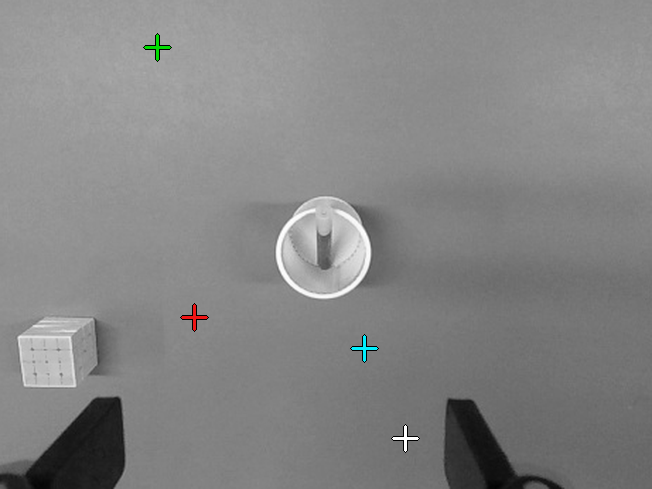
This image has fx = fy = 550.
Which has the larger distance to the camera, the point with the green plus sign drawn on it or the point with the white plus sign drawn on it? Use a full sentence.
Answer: Of the pair the point with the green plus sign drawn on it and the point with the white plus sign drawn on it, the one farther out is the point with the white plus sign drawn on it.
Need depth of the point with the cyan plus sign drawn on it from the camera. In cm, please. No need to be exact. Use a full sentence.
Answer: The camera sees the point with the cyan plus sign drawn on it at a depth of 65 cm.
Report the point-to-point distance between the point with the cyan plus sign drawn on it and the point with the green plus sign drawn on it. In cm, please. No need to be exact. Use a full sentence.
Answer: Measured point to point, the point with the cyan plus sign drawn on it and the point with the green plus sign drawn on it are 41 cm apart.
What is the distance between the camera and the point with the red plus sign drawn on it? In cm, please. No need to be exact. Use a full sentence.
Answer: The z-distance from the camera to the point with the red plus sign drawn on it is 64 cm.
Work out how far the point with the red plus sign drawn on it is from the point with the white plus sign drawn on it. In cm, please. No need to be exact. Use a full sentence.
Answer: The vector from the point with the red plus sign drawn on it to the point with the white plus sign drawn on it has a length of 29 cm.
